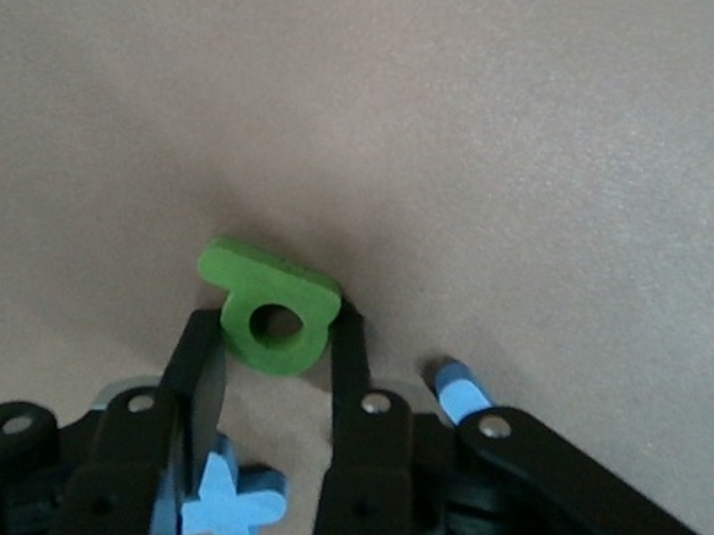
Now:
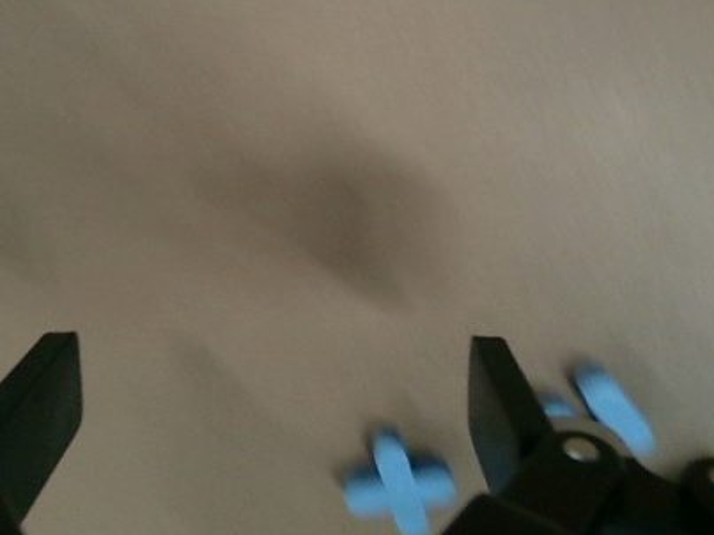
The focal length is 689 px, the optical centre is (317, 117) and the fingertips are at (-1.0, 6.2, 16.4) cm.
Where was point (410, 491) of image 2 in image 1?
[230, 503]
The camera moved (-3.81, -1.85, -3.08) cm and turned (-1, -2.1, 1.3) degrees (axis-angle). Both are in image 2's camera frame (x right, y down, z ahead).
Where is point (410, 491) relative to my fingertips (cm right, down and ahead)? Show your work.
In image 1: (230, 503)
Lens distortion: small
Without the rotation = (230, 503) rotated by (1, 2.1, -1.3) degrees = (265, 488)
Disparity in x = 265 - 410 = -145 px
Pixels from centre = 265 - 317 = -52 px
Depth = (focal length * move right - pixels from centre * move ahead) / disparity = (689 * (-3.81) - (-52) * (-3.08)) / (-145) = (-2625.09 - 160.16) / (-145) = -2785.25 / (-145) = 19.2 cm
Right of the camera = (x - centre x) * depth / focal length = (410 - 317) * 19.2 / 689 = 2.6 cm
Down from the camera = (y - centre y) * depth / focal length = (491 - 117) * 19.2 / 689 = 10.4 cm
From the fingertips = (right, down, depth) - fingertips = (2.6, 10.4, 19.2) - (-1.0, 6.2, 16.4) = (3.6, 4.2, 2.8) cm
Between the fingers? no
